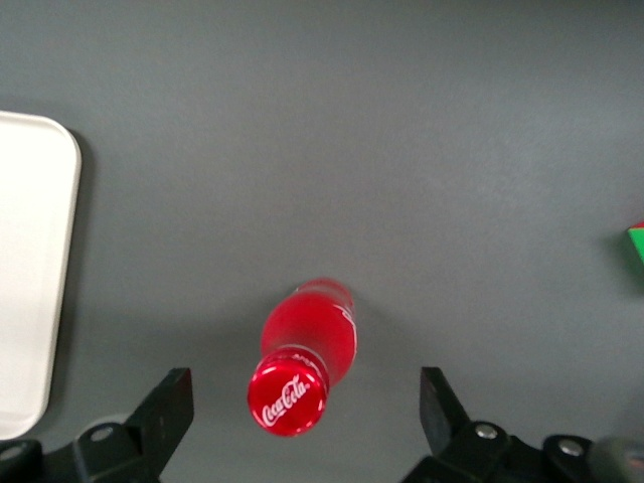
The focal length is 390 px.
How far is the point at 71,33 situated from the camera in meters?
0.32

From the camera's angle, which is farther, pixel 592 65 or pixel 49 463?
pixel 592 65

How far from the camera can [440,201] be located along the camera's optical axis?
316mm

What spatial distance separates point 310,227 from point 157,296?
139 millimetres

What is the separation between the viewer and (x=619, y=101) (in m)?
0.31

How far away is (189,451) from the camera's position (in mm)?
320

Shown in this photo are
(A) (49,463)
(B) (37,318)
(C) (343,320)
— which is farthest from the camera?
(B) (37,318)

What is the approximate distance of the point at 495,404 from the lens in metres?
0.32

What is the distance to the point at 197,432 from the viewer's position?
32.0cm

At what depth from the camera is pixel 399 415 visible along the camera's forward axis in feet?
1.04

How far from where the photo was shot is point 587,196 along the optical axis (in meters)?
0.31

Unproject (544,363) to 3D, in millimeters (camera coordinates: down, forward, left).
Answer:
(100, 314, -178)

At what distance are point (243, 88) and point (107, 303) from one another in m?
0.21

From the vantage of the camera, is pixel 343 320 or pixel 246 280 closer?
pixel 343 320

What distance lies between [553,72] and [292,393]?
330 millimetres

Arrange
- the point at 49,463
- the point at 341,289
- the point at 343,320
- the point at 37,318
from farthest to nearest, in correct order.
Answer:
the point at 37,318
the point at 341,289
the point at 343,320
the point at 49,463

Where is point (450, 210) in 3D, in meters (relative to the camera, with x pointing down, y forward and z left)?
(-0.025, 0.316, -0.101)

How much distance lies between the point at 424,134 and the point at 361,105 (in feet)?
0.18

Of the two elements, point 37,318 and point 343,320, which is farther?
point 37,318

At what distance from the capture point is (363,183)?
1.042ft

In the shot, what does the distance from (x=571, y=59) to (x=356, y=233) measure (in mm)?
227

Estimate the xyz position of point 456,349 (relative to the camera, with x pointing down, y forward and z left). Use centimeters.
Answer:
(8.8, 31.5, -10.6)

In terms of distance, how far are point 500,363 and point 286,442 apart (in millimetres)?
187
